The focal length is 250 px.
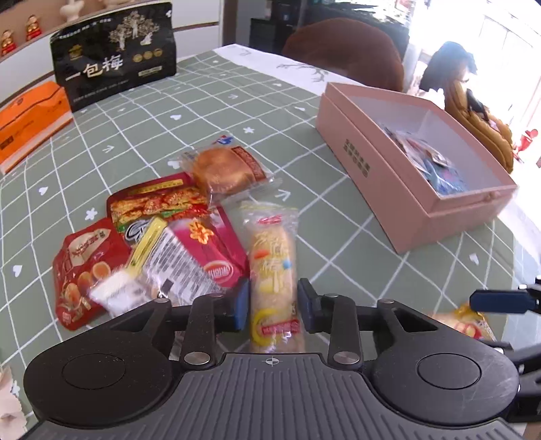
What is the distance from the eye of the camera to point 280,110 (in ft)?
1.086

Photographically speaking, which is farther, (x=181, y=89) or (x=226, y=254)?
(x=181, y=89)

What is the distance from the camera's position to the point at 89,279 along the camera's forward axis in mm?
140

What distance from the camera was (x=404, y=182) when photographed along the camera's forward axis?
7.00 inches

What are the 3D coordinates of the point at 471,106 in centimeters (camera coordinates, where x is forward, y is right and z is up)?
(127.6, 148.3, 86.6)

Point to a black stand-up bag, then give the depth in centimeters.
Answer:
(115, 58), 31.5 centimeters

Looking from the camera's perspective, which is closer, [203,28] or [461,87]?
[203,28]

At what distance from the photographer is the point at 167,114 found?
30.5 cm

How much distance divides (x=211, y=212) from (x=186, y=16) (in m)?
1.299

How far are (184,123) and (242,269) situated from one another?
220 millimetres

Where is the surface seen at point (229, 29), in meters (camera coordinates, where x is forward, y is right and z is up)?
(2.383, -0.506, 2.362)

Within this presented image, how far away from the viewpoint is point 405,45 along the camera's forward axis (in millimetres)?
1298

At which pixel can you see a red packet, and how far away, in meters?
[78,271], 0.142 meters

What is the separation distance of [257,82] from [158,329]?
17.05 inches

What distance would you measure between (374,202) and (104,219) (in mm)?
238

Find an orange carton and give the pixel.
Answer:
(30, 125)

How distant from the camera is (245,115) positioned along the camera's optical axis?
1.030ft

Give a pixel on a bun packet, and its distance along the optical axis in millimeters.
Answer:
[223,169], 211 millimeters

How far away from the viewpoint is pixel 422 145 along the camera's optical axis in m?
0.297

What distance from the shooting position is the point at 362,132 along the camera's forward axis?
0.219m

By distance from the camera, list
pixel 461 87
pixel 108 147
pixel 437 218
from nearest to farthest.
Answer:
pixel 437 218
pixel 108 147
pixel 461 87
